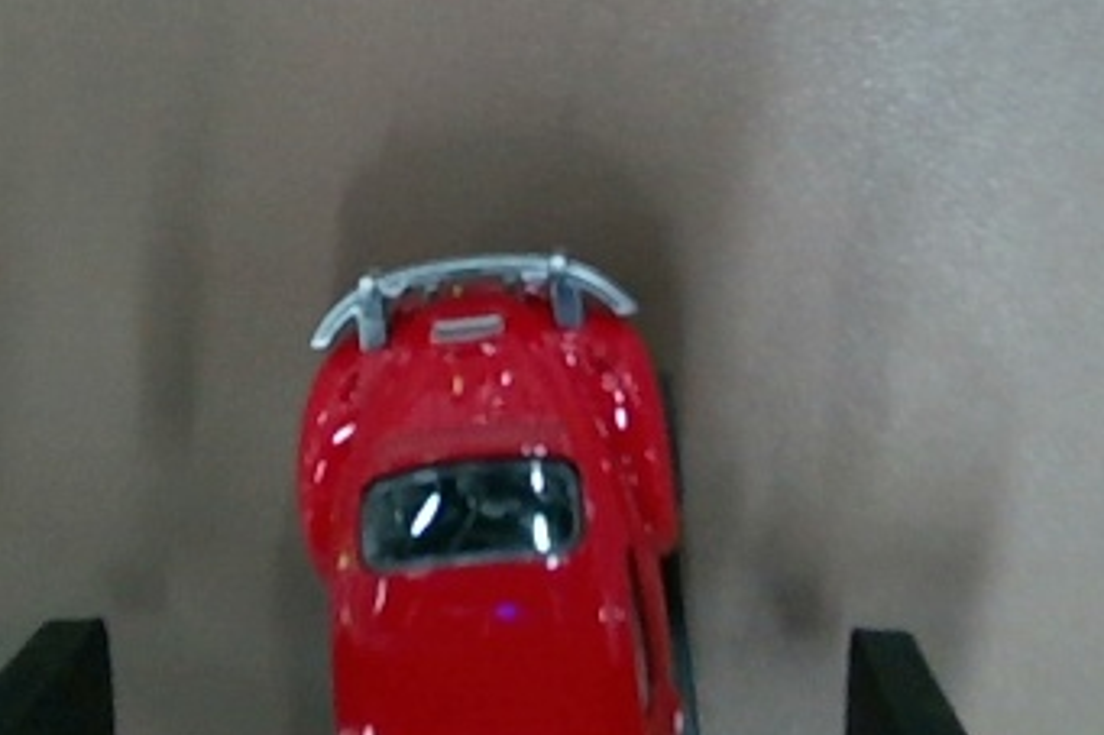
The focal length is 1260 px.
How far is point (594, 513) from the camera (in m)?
0.131
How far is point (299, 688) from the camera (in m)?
0.172
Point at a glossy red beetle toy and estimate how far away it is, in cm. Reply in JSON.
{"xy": [490, 509], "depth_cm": 12.9}
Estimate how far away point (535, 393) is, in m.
0.135
